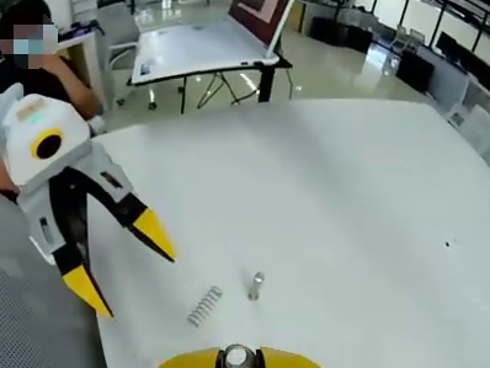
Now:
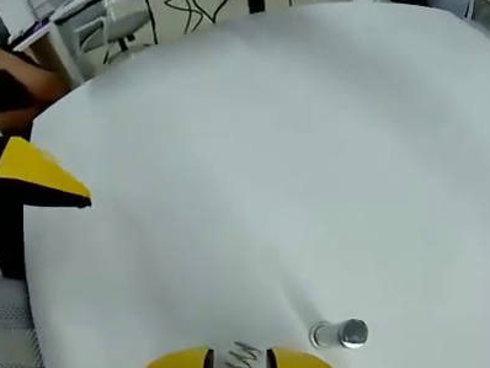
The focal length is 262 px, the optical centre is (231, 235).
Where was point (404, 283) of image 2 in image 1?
[299, 281]
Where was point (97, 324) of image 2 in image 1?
[142, 275]
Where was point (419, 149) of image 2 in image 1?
[330, 219]
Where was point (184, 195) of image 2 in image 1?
[198, 221]
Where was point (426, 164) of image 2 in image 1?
[331, 227]
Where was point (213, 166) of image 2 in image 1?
[215, 211]
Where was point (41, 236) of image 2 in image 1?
[105, 224]
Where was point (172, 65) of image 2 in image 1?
[199, 137]
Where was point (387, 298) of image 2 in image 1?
[288, 285]
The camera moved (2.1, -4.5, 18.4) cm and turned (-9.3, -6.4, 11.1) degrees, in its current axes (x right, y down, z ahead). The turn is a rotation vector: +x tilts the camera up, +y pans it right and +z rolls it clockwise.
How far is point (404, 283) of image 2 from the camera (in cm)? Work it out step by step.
Match in image 1: (299, 281)
Lens distortion: too large to triangulate
Estimated depth ≈ 13.7 cm
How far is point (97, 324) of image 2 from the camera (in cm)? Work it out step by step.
Match in image 1: (142, 275)
Lens distortion: too large to triangulate
Estimated depth ≈ 15.6 cm
